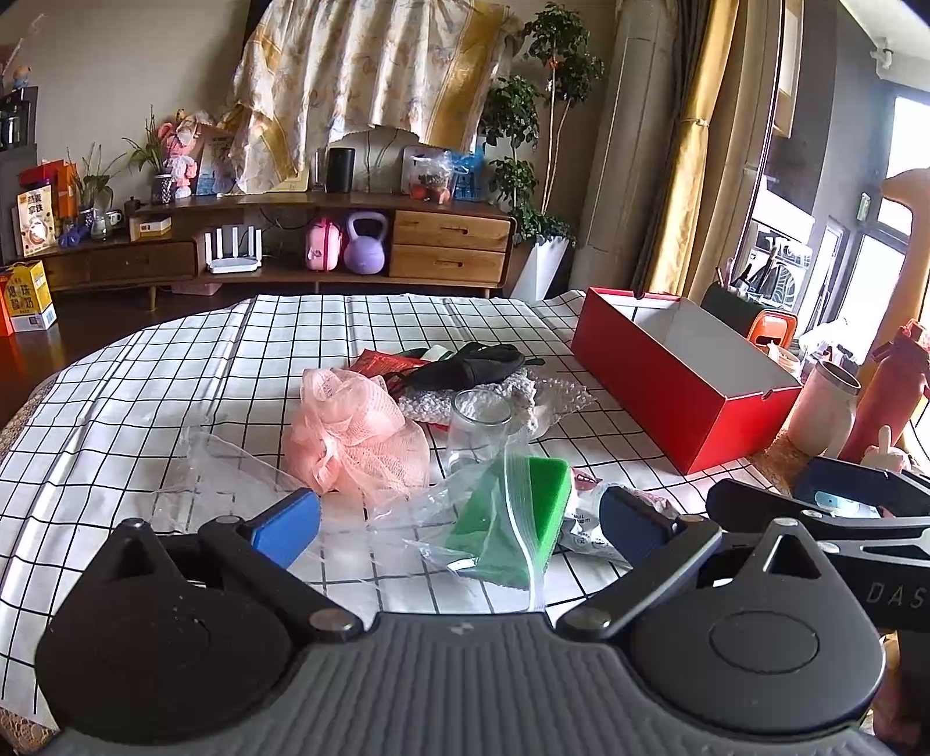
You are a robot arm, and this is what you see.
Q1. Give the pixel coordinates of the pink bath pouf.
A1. (354, 442)

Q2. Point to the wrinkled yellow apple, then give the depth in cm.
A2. not in the image

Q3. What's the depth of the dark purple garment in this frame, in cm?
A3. no dark purple garment in this image

